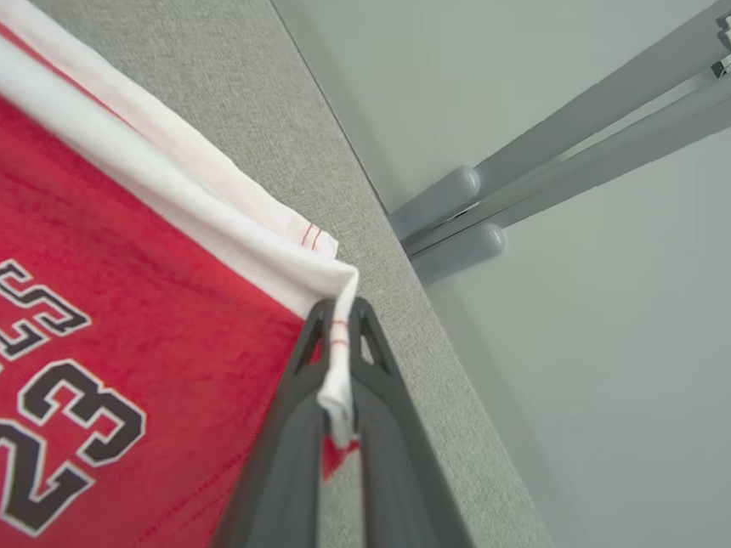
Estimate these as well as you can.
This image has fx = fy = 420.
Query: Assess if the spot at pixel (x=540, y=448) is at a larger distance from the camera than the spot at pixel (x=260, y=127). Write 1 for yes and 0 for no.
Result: 1
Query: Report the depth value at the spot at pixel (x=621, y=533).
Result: about 18.9 inches
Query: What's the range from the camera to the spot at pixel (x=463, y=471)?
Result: about 9.4 inches
